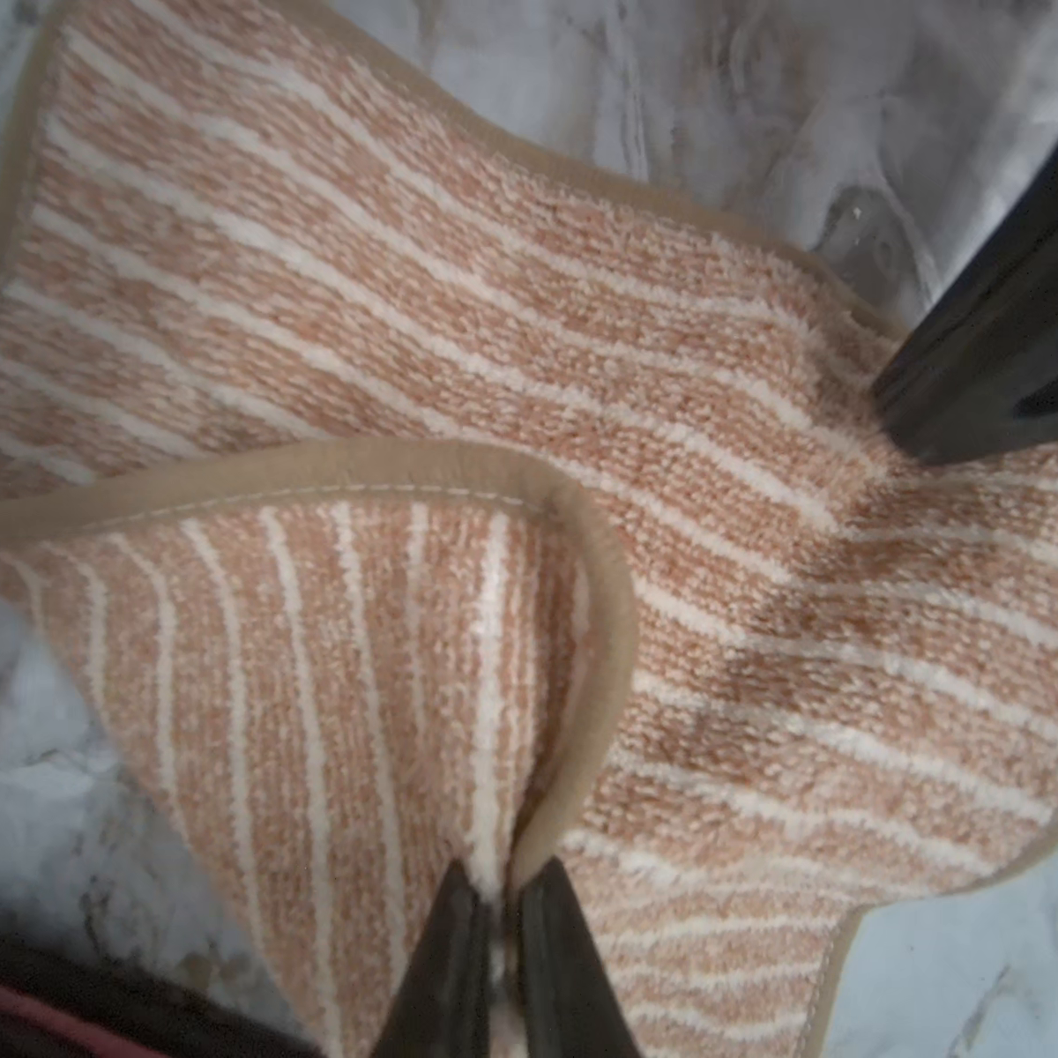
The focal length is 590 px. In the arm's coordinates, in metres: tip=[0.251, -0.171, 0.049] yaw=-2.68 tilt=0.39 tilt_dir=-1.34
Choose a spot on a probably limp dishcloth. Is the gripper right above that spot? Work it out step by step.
Probably limp dishcloth: pixel (458, 416)
Where the gripper would land: (512, 874)
Error right in the picture: about -0.008 m
Error up in the picture: about 0.071 m
Picture right, in the arm's axes = (cos(yaw), sin(yaw)) = (cos(-2.68), sin(-2.68)) = (-0.895, -0.445)
Picture up, in the arm's axes = (-sin(yaw), cos(yaw)) = (0.445, -0.895)
Move = error right * picture right + error up * picture up = -0.008 * (-0.895, -0.445) + 0.071 * (0.445, -0.895) = (0.039, -0.060) m
Goal = tip + move = (0.251, -0.171) + (0.039, -0.060) = (0.290, -0.231) m
Length of the move = sqrt(0.039^2 + (-0.060)^2) = 0.072 m
Lined up (within 0.02 m)? 0.072 >= 0.02, so no
